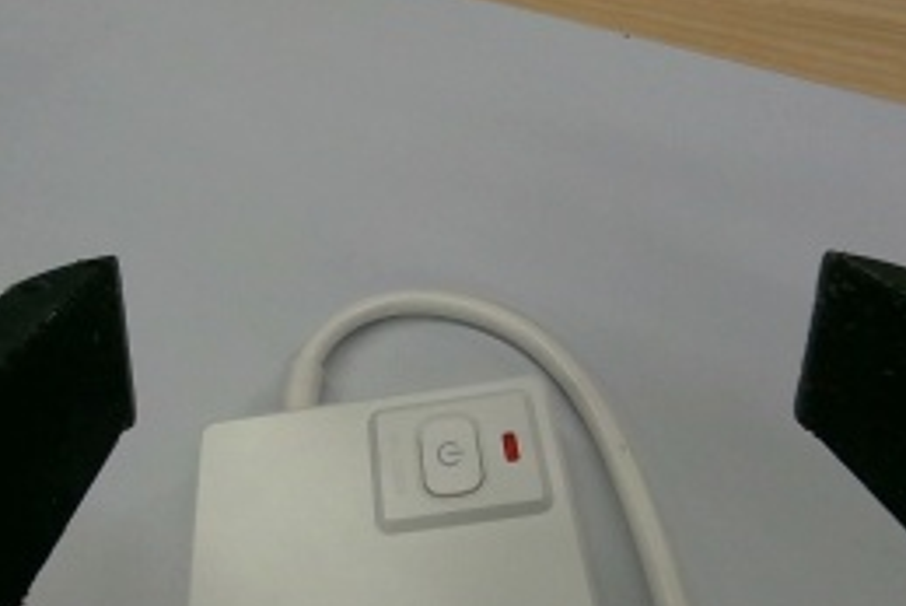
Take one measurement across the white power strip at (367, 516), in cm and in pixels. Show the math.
Physical size ≈ 8.3 cm
Edges: (197, 516), (571, 516)
Size in the image = 571 - 197 = 374 px
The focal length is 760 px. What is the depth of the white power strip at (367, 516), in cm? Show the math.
Depth = focal length * physical size / size in the image = 760 * 8.3 / 374 = 16.9 cm
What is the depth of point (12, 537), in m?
0.070
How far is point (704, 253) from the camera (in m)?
0.227
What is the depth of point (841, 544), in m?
0.173
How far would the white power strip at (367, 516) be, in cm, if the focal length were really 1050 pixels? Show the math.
Depth = focal length * physical size / size in the image = 1050 * 8.3 / 374 = 23.3 cm
